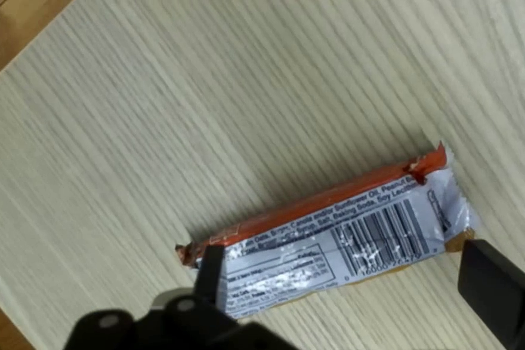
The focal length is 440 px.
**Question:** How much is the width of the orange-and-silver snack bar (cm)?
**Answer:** 3.9 centimetres, roughly.

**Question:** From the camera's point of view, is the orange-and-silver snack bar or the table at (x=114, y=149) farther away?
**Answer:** The table is the more distant one.

